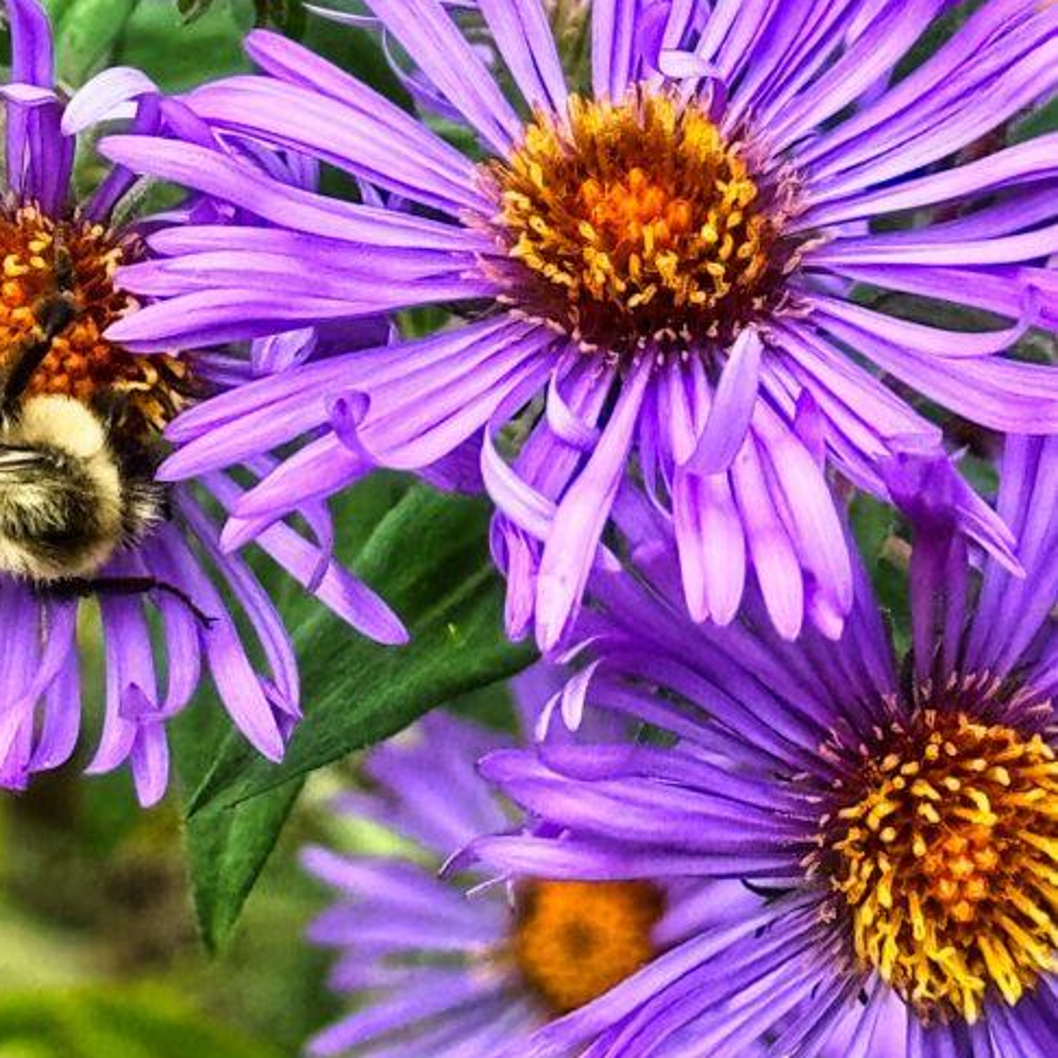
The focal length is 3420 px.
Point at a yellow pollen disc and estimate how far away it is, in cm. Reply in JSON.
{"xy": [20, 305], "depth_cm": 11.0}
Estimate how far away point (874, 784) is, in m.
0.111
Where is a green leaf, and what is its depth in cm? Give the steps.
Position in the image: (351, 691)
Edge pixels: (194, 900), (486, 517)
Apparent span = sqrt((486 - 194)^2 + (900 - 517)^2) = 482 px
Real span ≈ 1.5 cm
Depth = focal length * real span / apparent span = 3420 * 1.5 / 482 = 10.6 cm
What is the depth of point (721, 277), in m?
0.107
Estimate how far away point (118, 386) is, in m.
0.111
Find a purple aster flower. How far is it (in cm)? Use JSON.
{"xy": [469, 963], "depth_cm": 15.5}
